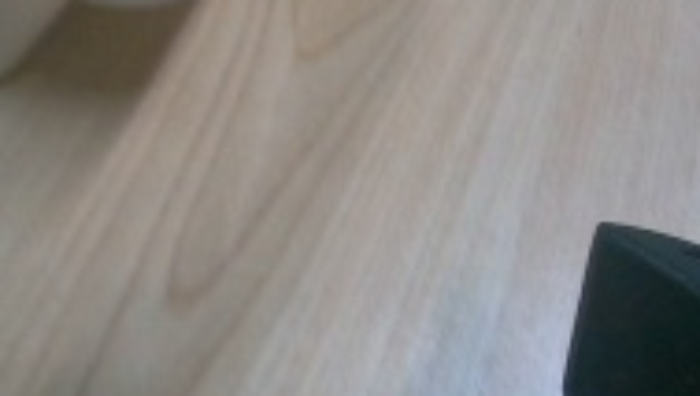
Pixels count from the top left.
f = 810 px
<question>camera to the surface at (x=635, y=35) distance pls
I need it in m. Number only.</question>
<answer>0.181</answer>
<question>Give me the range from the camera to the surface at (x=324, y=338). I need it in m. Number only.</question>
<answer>0.125</answer>
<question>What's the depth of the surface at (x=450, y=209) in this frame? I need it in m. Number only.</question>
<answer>0.145</answer>
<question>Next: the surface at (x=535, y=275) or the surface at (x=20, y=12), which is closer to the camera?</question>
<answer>surface at (x=20, y=12)</answer>
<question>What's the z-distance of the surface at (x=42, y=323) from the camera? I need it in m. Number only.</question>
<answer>0.115</answer>
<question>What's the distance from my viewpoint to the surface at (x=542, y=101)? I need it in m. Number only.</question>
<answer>0.164</answer>
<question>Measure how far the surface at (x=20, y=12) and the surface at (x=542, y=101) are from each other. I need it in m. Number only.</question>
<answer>0.098</answer>
